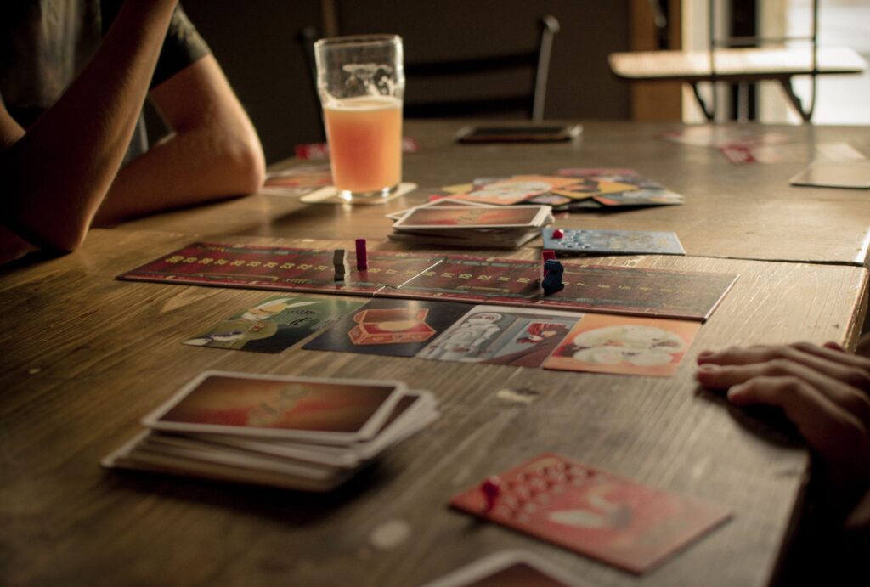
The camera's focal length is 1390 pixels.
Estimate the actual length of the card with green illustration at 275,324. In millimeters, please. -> I make the card with green illustration at 275,324 about 106 millimeters.
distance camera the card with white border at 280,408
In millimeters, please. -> 663 millimeters, roughly.
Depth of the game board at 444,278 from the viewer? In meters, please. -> Around 0.867 meters.
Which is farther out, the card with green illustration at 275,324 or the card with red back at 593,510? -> The card with green illustration is the more distant one.
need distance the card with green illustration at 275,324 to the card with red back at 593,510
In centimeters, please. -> 27.3 centimeters or so.
